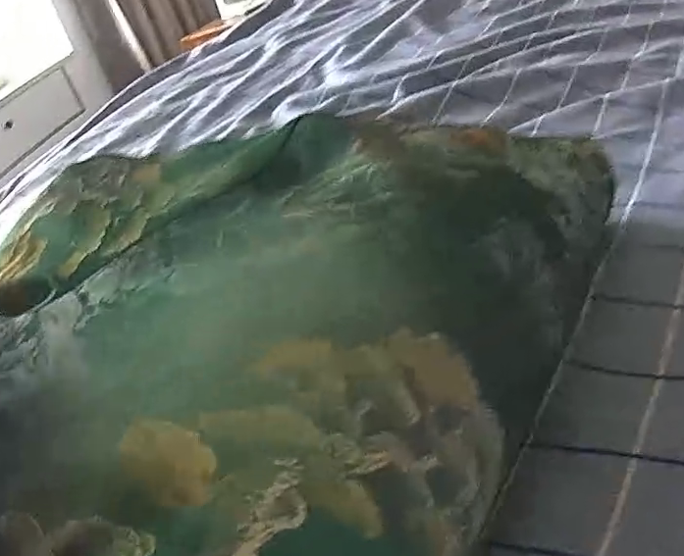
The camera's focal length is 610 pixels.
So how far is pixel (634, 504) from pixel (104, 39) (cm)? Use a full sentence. The distance separating pixel (634, 504) and pixel (104, 39) is roughly 237.9 centimeters.
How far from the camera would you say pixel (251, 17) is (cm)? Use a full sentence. Measured from the camera, pixel (251, 17) is 122.9 centimeters away.
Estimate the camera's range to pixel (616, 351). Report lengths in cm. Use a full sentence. The z-distance from the camera to pixel (616, 351) is 25.8 centimeters.
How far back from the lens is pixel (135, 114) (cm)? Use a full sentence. The range from the camera to pixel (135, 114) is 85.7 centimeters.
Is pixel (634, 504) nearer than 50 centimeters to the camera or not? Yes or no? yes
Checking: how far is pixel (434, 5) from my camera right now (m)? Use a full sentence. The range from the camera to pixel (434, 5) is 0.947 meters.
